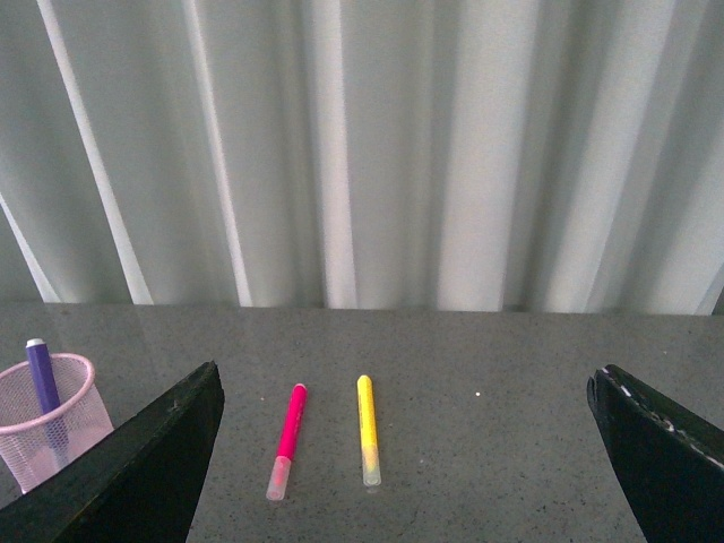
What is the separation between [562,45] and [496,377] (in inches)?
14.99

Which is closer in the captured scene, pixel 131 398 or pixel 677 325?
pixel 131 398

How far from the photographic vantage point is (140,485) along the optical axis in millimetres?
71

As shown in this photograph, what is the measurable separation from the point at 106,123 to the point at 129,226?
0.134 meters

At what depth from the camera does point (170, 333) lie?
24.06 inches

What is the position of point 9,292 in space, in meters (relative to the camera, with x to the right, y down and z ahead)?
(-0.554, 0.024, 0.699)

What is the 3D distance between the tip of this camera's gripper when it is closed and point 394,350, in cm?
47.6

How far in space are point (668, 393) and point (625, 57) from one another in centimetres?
36.6

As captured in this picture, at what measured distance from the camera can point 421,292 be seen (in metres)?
0.692

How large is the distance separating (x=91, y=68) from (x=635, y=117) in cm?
60.8

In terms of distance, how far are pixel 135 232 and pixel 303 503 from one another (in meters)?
0.425

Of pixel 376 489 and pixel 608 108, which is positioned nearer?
pixel 376 489

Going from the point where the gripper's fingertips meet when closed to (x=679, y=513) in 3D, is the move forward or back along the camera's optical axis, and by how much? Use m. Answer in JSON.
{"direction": "back", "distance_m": 0.026}

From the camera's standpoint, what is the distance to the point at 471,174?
21.90 inches

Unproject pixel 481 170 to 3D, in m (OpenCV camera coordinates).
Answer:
(0.145, -0.131, 0.550)

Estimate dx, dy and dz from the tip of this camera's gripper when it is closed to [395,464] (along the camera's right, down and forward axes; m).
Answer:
(0.022, 0.152, 0.317)

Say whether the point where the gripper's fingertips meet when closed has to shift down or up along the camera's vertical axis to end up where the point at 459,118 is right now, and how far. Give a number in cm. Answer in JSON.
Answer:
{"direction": "up", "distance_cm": 20.9}

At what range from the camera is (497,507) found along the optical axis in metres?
0.378

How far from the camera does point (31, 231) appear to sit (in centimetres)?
61.3

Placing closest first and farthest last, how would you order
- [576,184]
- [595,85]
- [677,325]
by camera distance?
1. [595,85]
2. [576,184]
3. [677,325]

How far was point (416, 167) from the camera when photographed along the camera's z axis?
1.907ft

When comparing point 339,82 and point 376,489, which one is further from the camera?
point 339,82

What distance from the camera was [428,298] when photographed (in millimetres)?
694

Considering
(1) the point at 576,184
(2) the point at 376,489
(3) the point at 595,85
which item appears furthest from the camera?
(1) the point at 576,184

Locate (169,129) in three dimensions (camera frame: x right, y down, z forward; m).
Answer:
(-0.252, -0.192, 0.583)

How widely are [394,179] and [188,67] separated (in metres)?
0.281

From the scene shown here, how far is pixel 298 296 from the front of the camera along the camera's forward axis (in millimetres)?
707
